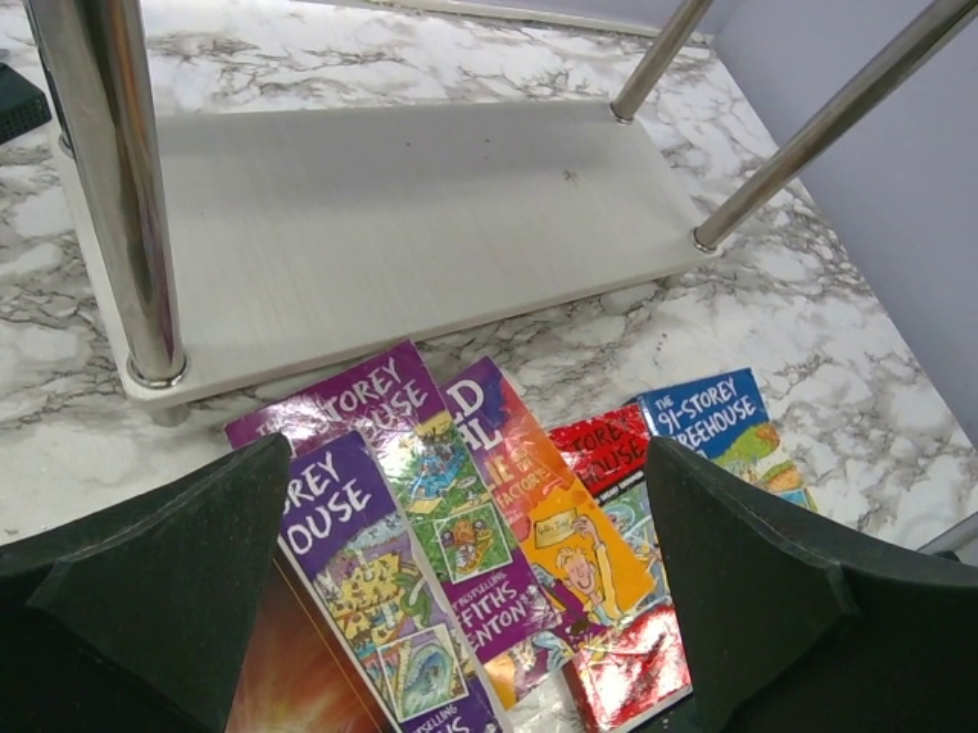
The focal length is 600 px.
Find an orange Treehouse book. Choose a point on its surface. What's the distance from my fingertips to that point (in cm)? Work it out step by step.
Where the fingertips would meet: pixel (467, 449), depth ≈ 14.9 cm
Orange Treehouse book: pixel (589, 571), depth ≈ 39.7 cm
Forward = object depth - fingertip depth = 39.7 - 14.9 = 24.8 cm
Right of the fingertips ≈ 7.0 cm
Down from the fingertips ≈ 11.3 cm
Distance = √(forward² + right² + down²) = √(24.8² + 7.0² + 11.3²) = 28.1 cm
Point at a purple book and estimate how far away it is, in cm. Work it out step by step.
Location: (385, 397)
Edges: (313, 385), (557, 621)
Size in the image = √((557 - 313)² + (621 - 385)²) = 339 px
Physical size ≈ 21.1 cm
Distance = focal length · physical size / size in the image = 600 · 21.1 / 339 = 37.3 cm
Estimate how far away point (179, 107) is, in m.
0.486
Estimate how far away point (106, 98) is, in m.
0.171
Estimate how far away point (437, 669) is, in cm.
31.6
